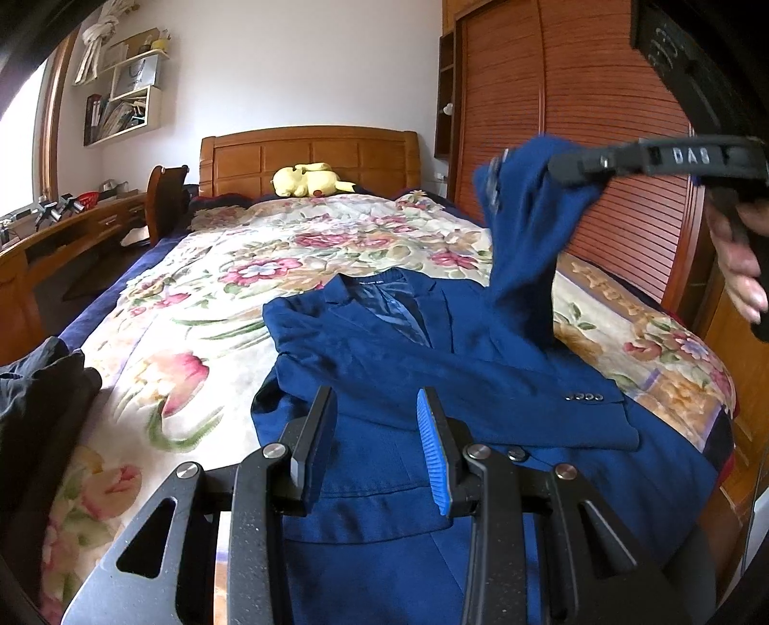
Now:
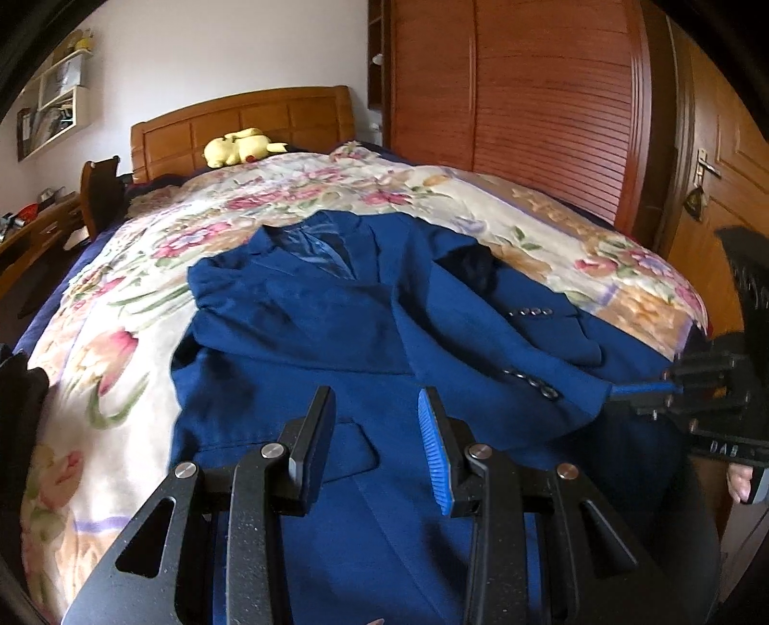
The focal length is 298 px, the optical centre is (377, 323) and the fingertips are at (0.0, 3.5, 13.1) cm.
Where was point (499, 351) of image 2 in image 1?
[549, 429]
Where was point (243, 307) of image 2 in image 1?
[327, 361]
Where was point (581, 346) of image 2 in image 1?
[623, 432]
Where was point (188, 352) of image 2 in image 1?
[271, 397]
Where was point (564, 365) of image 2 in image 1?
[605, 448]
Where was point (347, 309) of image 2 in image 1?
[425, 378]
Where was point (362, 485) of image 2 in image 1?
[438, 541]
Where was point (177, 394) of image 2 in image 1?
[258, 437]
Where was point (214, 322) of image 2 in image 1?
[298, 371]
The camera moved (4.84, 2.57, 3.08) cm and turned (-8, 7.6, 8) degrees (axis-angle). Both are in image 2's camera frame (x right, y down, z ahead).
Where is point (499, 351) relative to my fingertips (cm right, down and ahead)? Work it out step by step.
In image 1: (549, 429)
Lens distortion: too large to triangulate
Estimated depth ~ 25.2 cm
Right of the camera ~ 11.0 cm
Down from the camera ~ 2.5 cm
Offset = (right, down, depth) - fingertips = (11.0, 2.5, 25.2) - (0.0, 3.5, 13.1) = (11.0, -1.0, 12.1) cm
Is that point where the fingertips would close? no
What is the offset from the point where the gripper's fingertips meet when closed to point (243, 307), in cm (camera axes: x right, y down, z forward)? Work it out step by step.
In image 1: (327, 361)
Lens distortion: too large to triangulate
Estimated depth ~ 30.6 cm
Right of the camera ~ -14.8 cm
Down from the camera ~ -1.8 cm
Offset = (right, down, depth) - fingertips = (-14.8, -1.8, 30.6) - (0.0, 3.5, 13.1) = (-14.8, -5.3, 17.5) cm
Is that point where the fingertips would close? no
